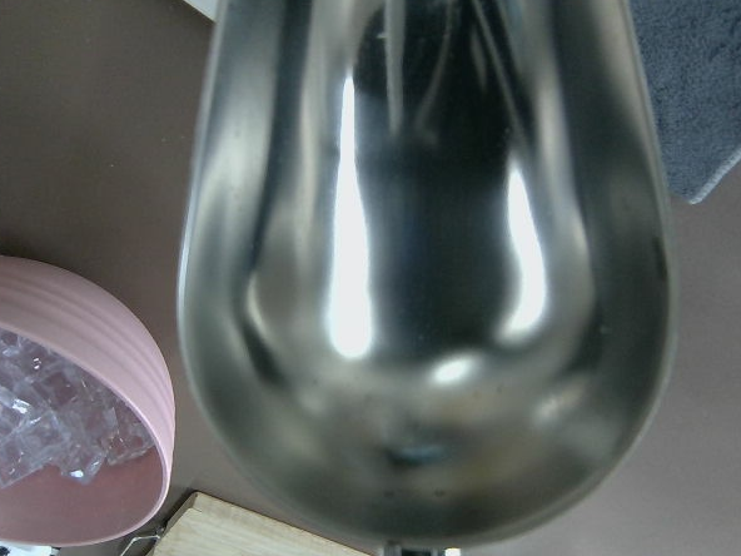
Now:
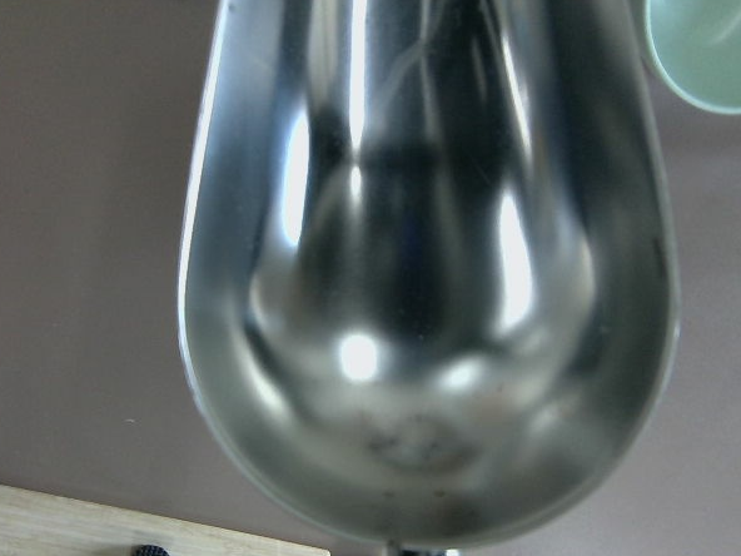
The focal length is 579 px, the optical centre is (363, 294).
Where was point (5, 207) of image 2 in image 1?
hidden
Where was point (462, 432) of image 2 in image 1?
moved
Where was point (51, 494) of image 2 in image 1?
[285, 523]
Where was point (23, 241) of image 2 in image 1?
hidden
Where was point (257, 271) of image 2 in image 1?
moved
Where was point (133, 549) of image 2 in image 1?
out of view
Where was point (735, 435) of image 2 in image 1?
out of view
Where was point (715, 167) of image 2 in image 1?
out of view
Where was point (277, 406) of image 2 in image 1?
moved
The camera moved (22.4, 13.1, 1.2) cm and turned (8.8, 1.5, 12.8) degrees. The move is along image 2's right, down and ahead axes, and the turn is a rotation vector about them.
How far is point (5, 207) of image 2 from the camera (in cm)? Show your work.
In image 1: hidden, so can't triangulate
Depth by eye ~ 35.3 cm
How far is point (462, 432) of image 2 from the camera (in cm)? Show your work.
In image 1: it moved, so can't triangulate
Depth by eye ~ 14.4 cm
